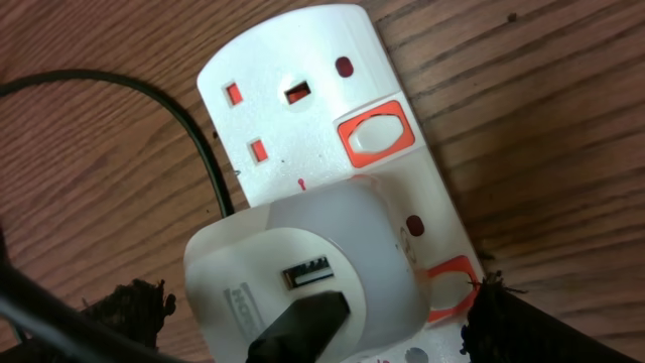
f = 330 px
Checking: how far is the strip at pixel <292, 61> from my camera right now, in millimetres?
=> about 107 mm
Between the surface at <379, 117> and the white adapter at pixel <302, 262>, which is further from where the shot was taken?
=> the surface at <379, 117>
Tell me how far into the scene the surface at <616, 53> sits, measured from the camera. (in millimetres)
=> about 100 mm
In this picture, how far from the camera is the red switch at pixel <450, 287>, in millimetres?
=> about 104 mm
So how far away from us is the free outlet at pixel <271, 116> in this picture, in millimetres?
=> about 112 mm
